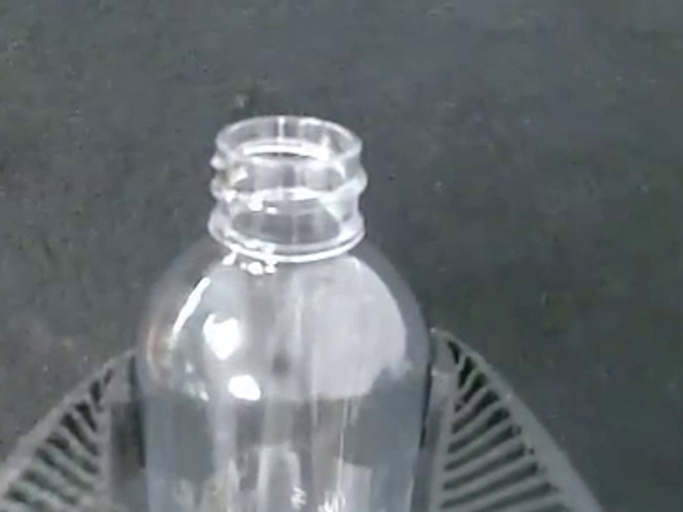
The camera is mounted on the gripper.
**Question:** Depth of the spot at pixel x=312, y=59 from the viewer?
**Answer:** 24.9 cm

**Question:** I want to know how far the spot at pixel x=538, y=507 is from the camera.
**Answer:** 9.5 cm

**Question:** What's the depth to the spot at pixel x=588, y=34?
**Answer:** 25.0 cm

